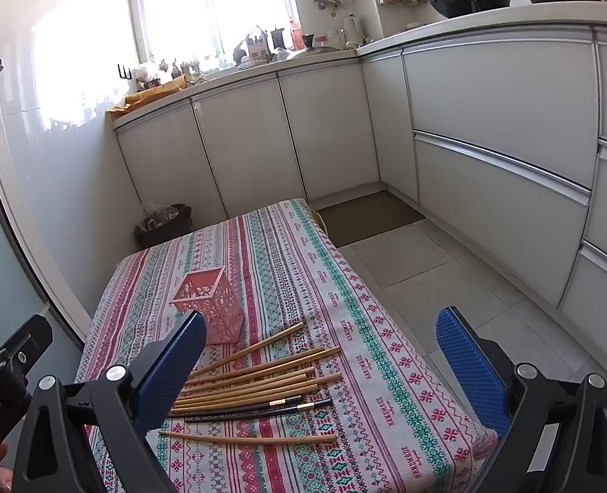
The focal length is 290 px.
<question>What's the camera's distance to pixel 332,440, in millimeters?</question>
<answer>258</answer>
<question>What's the camera's distance to pixel 138,145, in millimeters?</question>
<answer>1105</answer>
<question>What's the camera's distance to pixel 116,54, in millimeters?</question>
<answer>1045</answer>
<question>What's the camera's distance to pixel 278,52, in millimeters?</question>
<answer>1391</answer>
<question>What's the camera's distance to pixel 264,236, in millimeters?</question>
<answer>699</answer>
<question>What's the camera's distance to pixel 416,185, in millimeters?</question>
<answer>1080</answer>
<question>What is the distance between the camera and pixel 150,69, in millimeters?</question>
<answer>1349</answer>
